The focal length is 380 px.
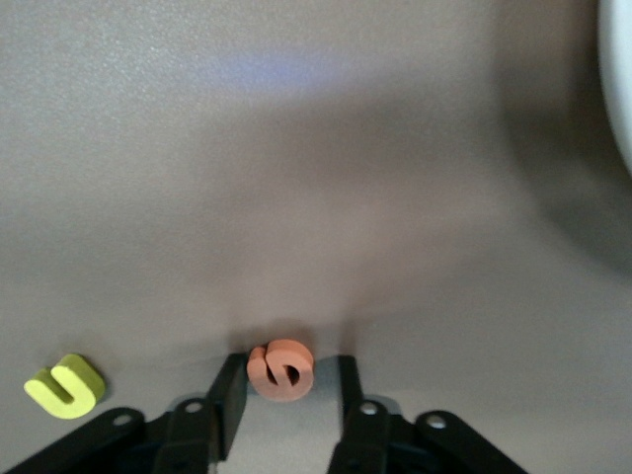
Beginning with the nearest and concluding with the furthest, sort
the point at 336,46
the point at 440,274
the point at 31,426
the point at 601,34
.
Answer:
the point at 601,34 → the point at 336,46 → the point at 440,274 → the point at 31,426

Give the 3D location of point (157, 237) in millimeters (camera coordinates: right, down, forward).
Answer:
(-58, 0, 137)

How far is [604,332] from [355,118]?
0.130 meters

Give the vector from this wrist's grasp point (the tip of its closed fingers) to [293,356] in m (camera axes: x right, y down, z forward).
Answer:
(0.001, -0.014, -0.016)

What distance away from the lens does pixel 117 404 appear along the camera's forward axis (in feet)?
0.544

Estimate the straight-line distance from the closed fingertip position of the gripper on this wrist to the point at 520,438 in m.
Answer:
0.107

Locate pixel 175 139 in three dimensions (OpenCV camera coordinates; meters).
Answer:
(-0.047, -0.032, 0.125)

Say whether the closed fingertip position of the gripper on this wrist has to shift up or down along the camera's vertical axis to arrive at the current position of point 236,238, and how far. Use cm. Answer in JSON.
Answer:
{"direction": "up", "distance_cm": 6.0}

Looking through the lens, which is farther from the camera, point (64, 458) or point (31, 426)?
point (31, 426)

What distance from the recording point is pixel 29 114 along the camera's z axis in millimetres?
122

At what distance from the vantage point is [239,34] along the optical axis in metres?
0.114

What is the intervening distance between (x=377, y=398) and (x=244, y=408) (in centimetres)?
5.7

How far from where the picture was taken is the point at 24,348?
0.155m

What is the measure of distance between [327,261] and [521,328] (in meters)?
0.082

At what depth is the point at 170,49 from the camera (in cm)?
11.6

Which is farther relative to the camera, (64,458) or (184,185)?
(184,185)

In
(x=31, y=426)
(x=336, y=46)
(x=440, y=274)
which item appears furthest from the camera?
(x=31, y=426)

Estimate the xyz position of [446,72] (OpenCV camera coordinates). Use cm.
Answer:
(4.0, -5.1, 11.7)

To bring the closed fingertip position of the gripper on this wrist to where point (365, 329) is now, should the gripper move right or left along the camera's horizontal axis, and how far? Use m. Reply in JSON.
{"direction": "right", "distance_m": 0.029}

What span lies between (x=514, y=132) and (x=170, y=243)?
123 millimetres

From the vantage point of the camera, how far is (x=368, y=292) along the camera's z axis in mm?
145

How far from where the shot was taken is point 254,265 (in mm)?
141

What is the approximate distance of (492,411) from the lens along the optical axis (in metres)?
0.165

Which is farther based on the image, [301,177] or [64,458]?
[301,177]

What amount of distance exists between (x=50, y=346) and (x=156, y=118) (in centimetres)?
10.6

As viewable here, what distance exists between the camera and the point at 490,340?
0.500 feet
